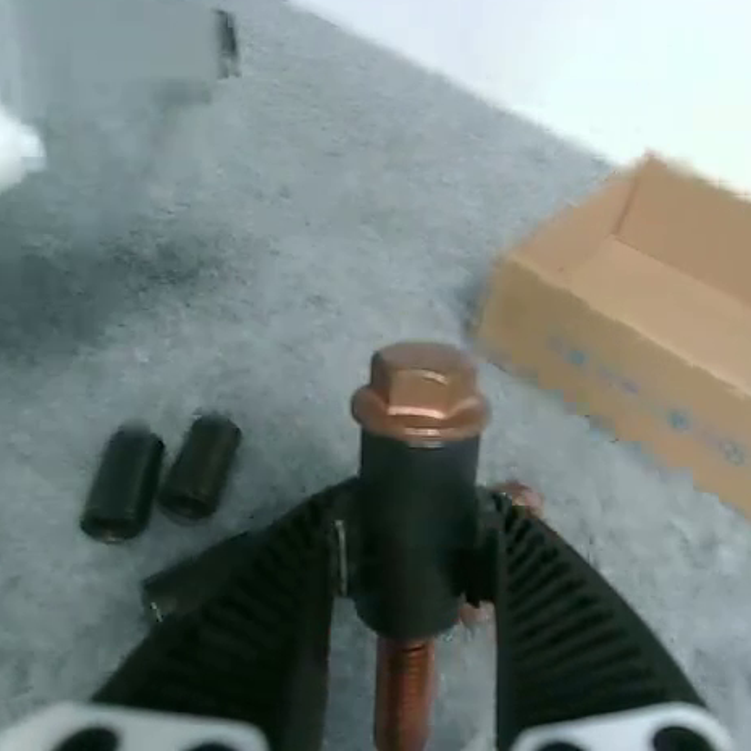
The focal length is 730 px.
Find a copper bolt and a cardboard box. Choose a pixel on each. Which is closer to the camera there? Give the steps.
Copper bolt: at (407, 685), depth ≈ 12.8 cm
Cardboard box: at (672, 306), depth ≈ 38.2 cm
Depths: 12.8 < 38.2
Closer: copper bolt
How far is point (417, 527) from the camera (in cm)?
11.5
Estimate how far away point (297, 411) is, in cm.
27.5
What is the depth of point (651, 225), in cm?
41.0
